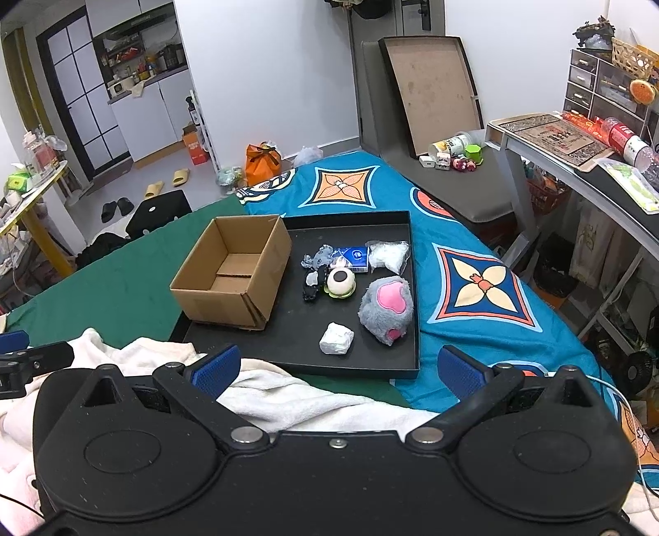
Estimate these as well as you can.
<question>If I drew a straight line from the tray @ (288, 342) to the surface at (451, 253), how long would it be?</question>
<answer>Around 33.5 centimeters.</answer>
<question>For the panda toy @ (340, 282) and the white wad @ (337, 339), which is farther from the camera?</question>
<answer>The panda toy is further away.</answer>
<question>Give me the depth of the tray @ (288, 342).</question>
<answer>47.4 centimeters.</answer>
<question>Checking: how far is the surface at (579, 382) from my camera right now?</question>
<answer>6.7 centimeters from the camera.</answer>
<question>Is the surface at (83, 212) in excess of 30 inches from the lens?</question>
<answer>Yes</answer>
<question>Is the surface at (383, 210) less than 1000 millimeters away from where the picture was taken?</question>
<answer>Yes</answer>
